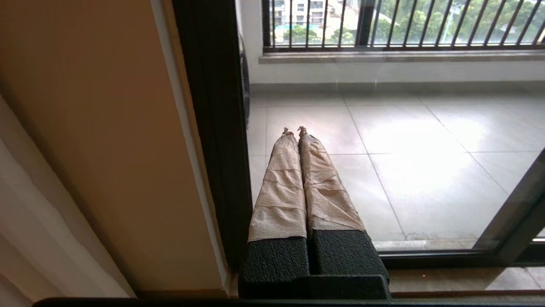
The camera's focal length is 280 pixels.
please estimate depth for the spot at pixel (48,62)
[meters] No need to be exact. About 0.41 meters from the camera.
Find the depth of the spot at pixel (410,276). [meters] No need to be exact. Maybe 1.01 meters.
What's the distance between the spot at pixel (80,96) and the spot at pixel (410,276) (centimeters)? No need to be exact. approx 113 centimeters
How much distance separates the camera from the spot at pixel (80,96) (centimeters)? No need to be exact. Maybe 45 centimeters.
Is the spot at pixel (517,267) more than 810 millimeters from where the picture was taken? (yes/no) Yes.
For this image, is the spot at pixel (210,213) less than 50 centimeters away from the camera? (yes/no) No.
